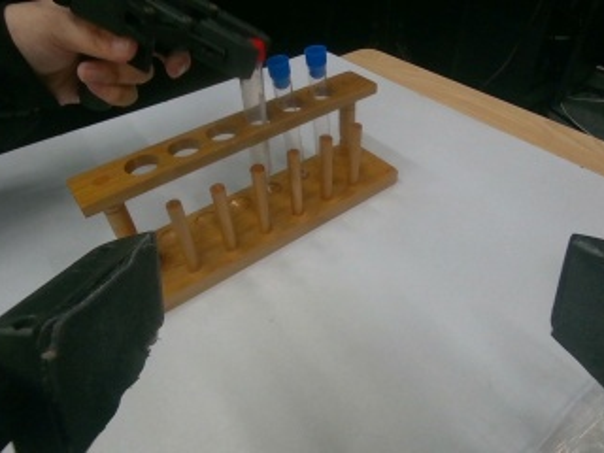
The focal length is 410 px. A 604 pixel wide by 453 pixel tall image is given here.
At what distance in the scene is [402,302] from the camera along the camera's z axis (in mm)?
279

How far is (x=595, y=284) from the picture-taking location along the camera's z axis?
0.073 metres

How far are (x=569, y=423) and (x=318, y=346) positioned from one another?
144mm

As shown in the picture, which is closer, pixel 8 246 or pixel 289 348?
pixel 289 348

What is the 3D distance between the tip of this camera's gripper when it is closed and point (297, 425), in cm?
15.4

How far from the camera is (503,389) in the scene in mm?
231

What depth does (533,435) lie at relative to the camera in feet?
0.698

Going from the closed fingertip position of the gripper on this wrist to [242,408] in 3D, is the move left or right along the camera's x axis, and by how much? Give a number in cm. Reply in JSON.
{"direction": "left", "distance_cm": 4.6}

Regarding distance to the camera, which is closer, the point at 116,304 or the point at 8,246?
the point at 116,304

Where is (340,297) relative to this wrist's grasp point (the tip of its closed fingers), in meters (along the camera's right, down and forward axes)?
(0.015, 0.043, 0.174)

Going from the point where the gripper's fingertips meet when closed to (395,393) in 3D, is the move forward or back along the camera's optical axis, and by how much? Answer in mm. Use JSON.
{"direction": "forward", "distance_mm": 123}

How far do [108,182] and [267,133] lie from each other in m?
0.110

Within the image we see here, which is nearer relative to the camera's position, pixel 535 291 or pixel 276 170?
pixel 535 291

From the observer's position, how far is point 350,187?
1.147 ft

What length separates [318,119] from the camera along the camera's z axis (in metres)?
0.341

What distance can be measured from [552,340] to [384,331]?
4.11 inches

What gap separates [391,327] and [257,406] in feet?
0.318

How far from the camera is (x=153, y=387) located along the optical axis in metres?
0.247

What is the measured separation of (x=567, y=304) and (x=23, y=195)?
1.481ft

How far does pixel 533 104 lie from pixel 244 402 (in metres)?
1.665

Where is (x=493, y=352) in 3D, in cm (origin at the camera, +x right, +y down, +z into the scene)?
(11.8, 7.7, 24.8)

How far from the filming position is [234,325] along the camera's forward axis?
0.275 metres

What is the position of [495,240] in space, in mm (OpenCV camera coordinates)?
(151, 11, 315)

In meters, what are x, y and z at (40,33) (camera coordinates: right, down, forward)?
(-0.175, -0.130, 0.279)

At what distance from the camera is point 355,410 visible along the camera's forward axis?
22.9 centimetres

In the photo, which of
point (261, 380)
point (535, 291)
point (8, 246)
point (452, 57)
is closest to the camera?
point (261, 380)

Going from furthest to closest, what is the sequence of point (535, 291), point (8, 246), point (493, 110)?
point (493, 110) > point (8, 246) > point (535, 291)
